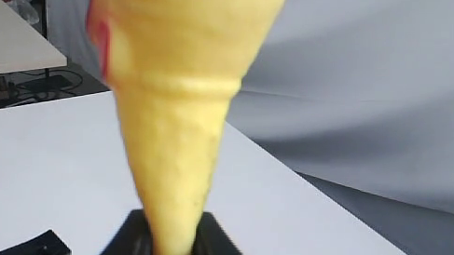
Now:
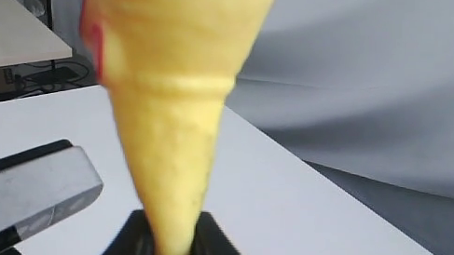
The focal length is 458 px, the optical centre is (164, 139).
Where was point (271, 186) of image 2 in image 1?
[265, 198]
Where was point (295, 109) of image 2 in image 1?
[289, 121]
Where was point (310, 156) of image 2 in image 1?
[303, 168]
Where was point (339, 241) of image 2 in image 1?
[332, 254]
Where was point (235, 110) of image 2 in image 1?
[229, 121]
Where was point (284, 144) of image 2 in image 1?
[278, 156]
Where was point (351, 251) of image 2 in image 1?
out of view
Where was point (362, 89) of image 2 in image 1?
[355, 102]
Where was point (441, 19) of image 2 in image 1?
[433, 33]
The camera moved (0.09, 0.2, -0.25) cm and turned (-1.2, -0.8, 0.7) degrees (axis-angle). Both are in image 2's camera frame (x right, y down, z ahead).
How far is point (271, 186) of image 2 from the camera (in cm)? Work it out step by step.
Match in image 1: (265, 198)
Lens distortion: small
Without the rotation = (265, 198) rotated by (1.2, 0.8, -0.7) degrees = (272, 187)
Shift in x = 272 − 271 = 1 px, too small to triangulate
Estimated depth ≈ 79.6 cm
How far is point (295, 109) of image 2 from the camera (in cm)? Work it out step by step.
Match in image 1: (289, 121)
Lens distortion: small
Without the rotation = (289, 121) rotated by (1.2, 0.8, -0.7) degrees = (296, 110)
Shift in x = 296 − 295 = 1 px, too small to triangulate
Estimated depth ≈ 108.6 cm
